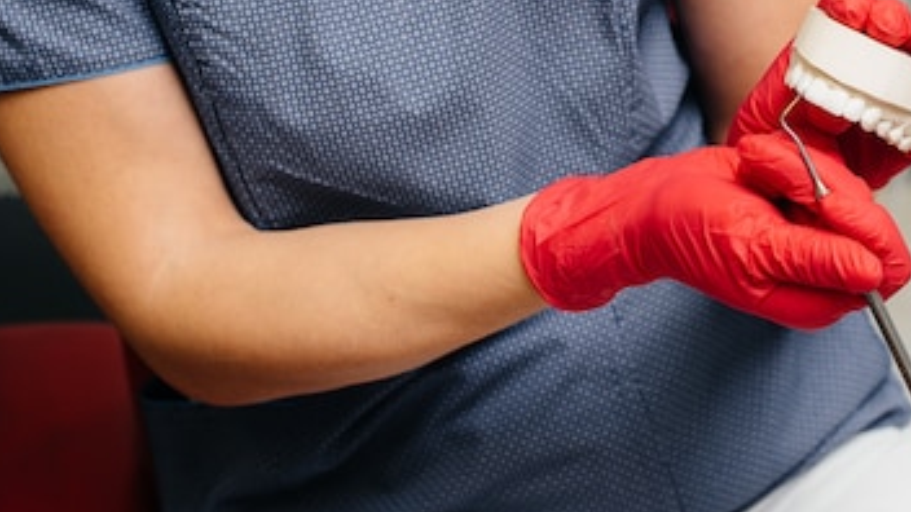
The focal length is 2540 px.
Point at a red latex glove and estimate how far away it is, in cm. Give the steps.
Location: (718, 234)
Opposite edges: (521, 228), (904, 244)
Span in the image = √((904 - 521)² + (244 - 228)²) = 383 px
Actual span ≈ 17.0 cm
Distance = focal length × actual span / span in the image = 2540 × 17.0 / 383 = 112.7 cm
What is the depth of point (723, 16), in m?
1.346
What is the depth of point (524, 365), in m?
1.267
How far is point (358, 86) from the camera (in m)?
1.193
